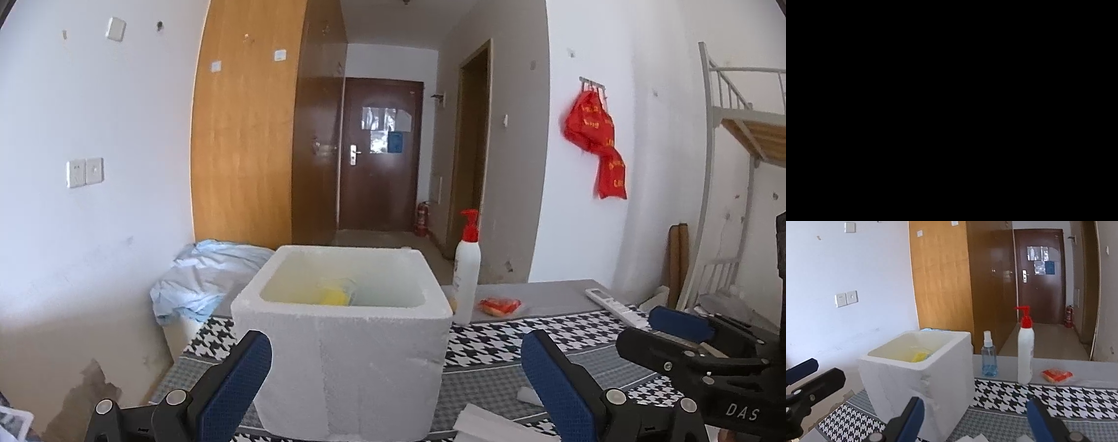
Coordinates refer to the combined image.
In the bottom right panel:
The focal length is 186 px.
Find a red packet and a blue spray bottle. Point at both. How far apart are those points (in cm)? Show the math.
Red packet: at (1056, 375), depth ≈ 45.4 cm
Blue spray bottle: at (989, 357), depth ≈ 51.0 cm
Difference in the image plane ≈ 18.2 cm
Depth difference = 51.0 - 45.4 = 5.6 cm
Total distance = √(difference in the image plane² + depth difference²) = √(18.2² + 5.6²) = 19.0 cm
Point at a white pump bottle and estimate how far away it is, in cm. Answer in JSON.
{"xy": [1025, 354], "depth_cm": 43.8}
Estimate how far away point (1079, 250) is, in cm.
235.0
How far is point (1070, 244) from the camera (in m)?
2.91
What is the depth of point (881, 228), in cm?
112.2
